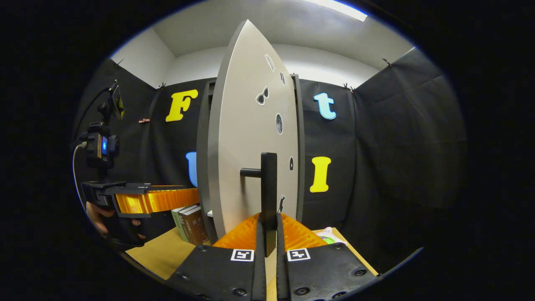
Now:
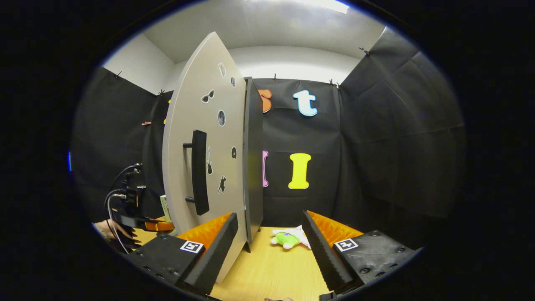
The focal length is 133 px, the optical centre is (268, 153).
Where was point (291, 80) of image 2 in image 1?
[310, 81]
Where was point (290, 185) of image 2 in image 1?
[311, 189]
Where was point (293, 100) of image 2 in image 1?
[313, 103]
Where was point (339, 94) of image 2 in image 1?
[353, 98]
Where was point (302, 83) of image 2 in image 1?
[320, 85]
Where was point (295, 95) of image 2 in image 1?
[315, 97]
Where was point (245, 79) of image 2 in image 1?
[292, 76]
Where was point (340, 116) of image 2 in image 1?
[355, 121]
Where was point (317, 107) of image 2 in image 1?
[335, 111]
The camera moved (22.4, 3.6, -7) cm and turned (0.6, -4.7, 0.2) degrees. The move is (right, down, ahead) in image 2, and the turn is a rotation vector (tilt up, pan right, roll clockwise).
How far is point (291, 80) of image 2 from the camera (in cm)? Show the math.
In image 1: (310, 81)
Lens distortion: too large to triangulate
Estimated depth ≈ 101.2 cm
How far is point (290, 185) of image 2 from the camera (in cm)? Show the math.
In image 1: (311, 189)
Lens distortion: too large to triangulate
Estimated depth ≈ 94.1 cm
